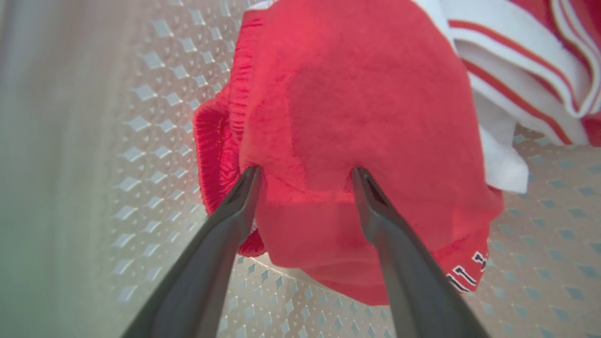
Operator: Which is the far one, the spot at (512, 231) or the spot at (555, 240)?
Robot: The spot at (512, 231).
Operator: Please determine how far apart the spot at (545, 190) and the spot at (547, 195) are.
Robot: 0.3 cm.
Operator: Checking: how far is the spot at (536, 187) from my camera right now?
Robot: 14.6 cm.
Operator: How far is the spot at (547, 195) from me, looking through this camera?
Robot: 14.0 cm.
